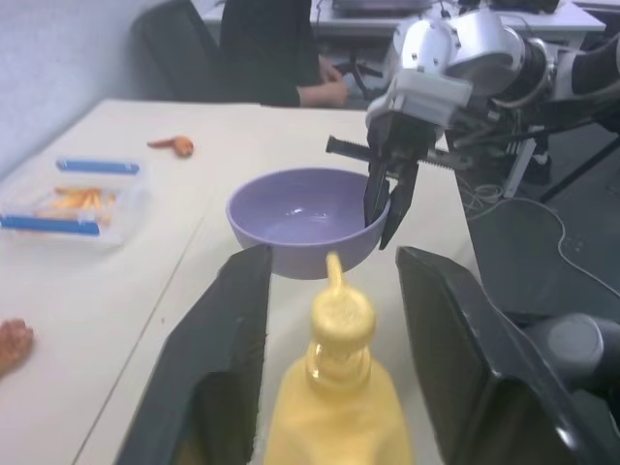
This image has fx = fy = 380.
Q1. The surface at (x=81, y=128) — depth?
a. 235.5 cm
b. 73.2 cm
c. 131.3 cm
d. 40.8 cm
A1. b

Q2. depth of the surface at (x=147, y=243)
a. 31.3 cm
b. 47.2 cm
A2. b

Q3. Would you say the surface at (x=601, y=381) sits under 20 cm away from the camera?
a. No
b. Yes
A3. a

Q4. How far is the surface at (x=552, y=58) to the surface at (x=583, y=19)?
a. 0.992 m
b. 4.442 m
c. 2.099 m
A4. a

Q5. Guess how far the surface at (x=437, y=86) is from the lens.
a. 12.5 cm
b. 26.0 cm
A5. b

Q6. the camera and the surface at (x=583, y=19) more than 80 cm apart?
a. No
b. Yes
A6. b

